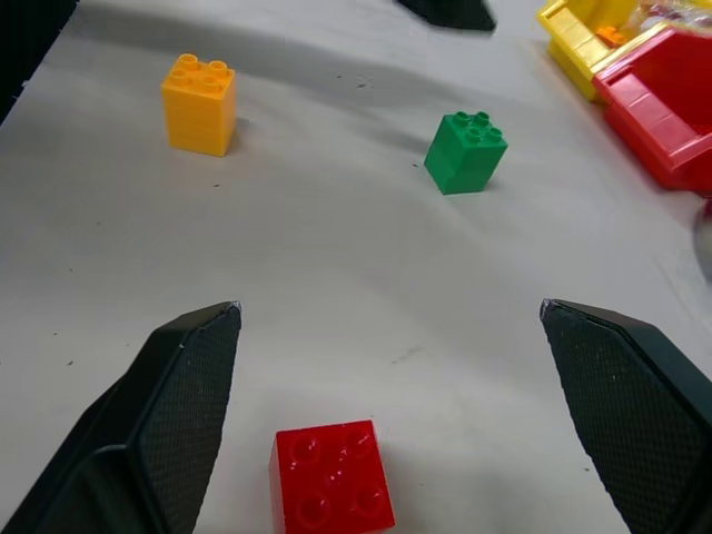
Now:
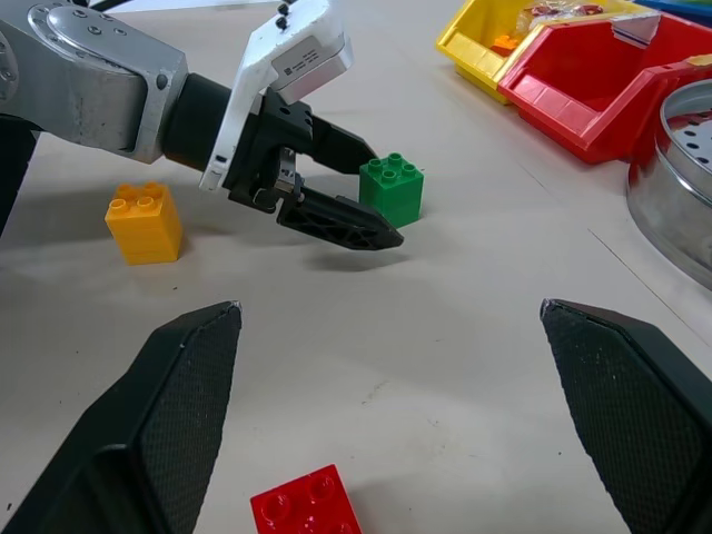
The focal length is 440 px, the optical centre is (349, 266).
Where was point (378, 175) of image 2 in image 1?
[462, 129]
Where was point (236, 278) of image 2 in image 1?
[283, 194]
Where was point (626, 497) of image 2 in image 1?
on the gripper
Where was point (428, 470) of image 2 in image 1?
[447, 449]
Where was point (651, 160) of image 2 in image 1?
out of view
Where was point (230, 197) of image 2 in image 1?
moved
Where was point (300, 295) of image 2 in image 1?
[348, 231]
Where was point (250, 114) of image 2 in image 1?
moved
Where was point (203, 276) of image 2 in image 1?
[248, 181]
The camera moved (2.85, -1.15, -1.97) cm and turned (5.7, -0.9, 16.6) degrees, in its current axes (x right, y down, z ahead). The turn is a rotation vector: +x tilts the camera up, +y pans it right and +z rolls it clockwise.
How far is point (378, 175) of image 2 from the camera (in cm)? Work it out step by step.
Match in image 1: (462, 129)
Lens distortion: small
Corrected for the turn = (462, 129) rotated by (-5.7, 0.9, -16.6) degrees = (429, 148)
Disparity in x = 429 - 378 = 51 px
Pixels from centre = 429 - 349 = 80 px
Depth = (focal length * move right - pixels from centre * move ahead) / disparity = (440 * 2.85 - 80 * (-1.97)) / 51 = (1254 - (-157.6)) / 51 = 1411.6 / 51 = 27.7 cm
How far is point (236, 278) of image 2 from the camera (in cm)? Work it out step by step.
Match in image 1: (283, 194)
Lens distortion: small
Corrected for the turn = (283, 194) rotated by (-5.7, 0.9, -16.6) degrees = (279, 258)
Disparity in x = 279 - 236 = 43 px
Pixels from centre = 279 - 349 = -70 px
Depth = (focal length * move right - pixels from centre * move ahead) / disparity = (440 * 2.85 - (-70) * (-1.97)) / 43 = (1254 - 137.9) / 43 = 1116.1 / 43 = 26.0 cm
